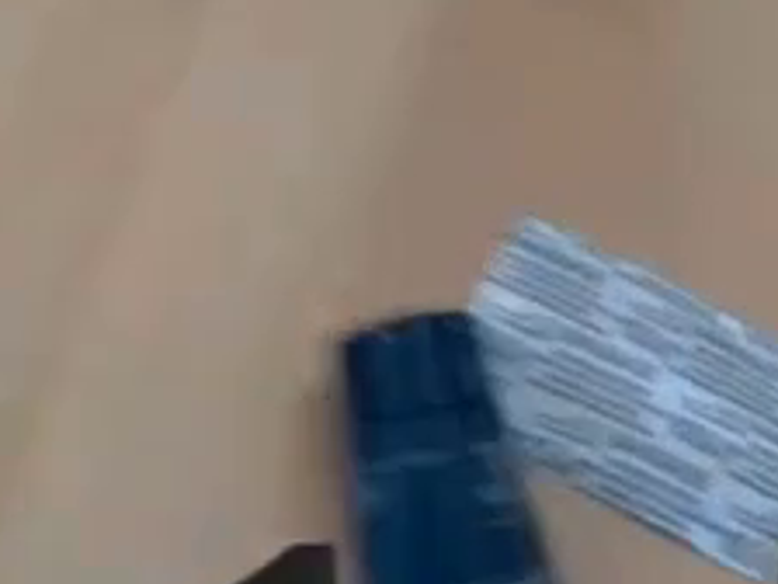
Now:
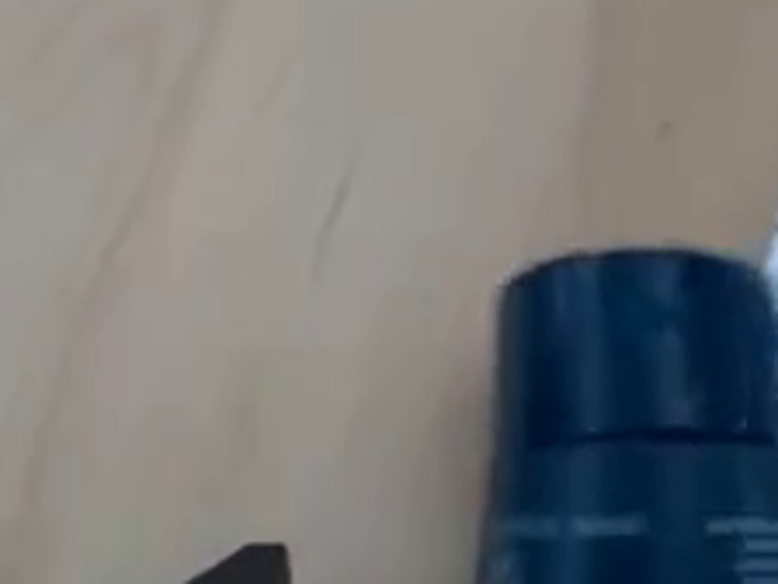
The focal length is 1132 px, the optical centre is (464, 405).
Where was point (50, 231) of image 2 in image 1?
[50, 242]
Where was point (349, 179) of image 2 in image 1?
[234, 226]
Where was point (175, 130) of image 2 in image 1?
[129, 186]
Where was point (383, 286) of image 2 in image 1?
[250, 293]
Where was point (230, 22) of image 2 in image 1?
[166, 119]
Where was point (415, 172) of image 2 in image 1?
[274, 225]
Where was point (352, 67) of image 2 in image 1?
[241, 156]
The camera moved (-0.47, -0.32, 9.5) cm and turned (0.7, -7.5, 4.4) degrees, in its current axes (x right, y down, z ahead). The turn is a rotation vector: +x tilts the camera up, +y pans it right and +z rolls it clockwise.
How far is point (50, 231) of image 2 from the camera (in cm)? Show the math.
Match in image 1: (50, 242)
Lens distortion: small
Without the rotation = (50, 242) rotated by (-0.7, 7.5, -4.4) degrees = (201, 287)
Shift in x = 201 - 50 = 151 px
Pixels from centre = 201 - 464 = -263 px
Depth = (focal length × move right - pixels from centre × move ahead) / shift = (1132 × (-0.47) - (-263) × 9.5) / 151 = (-532.04 - (-2498.5)) / 151 = 1966.46 / 151 = 13.0 cm
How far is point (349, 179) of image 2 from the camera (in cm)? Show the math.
Match in image 1: (234, 226)
Lens distortion: small
Without the rotation = (234, 226) rotated by (-0.7, 7.5, -4.4) degrees = (373, 255)
Shift in y = 255 - 179 = 76 px
Pixels from centre = 255 - 405 = -150 px
Depth = (focal length × move down - pixels from centre × move ahead) / shift = (1132 × (-0.32) - (-150) × 9.5) / 76 = (-362.24 - (-1425)) / 76 = 1062.76 / 76 = 14.0 cm
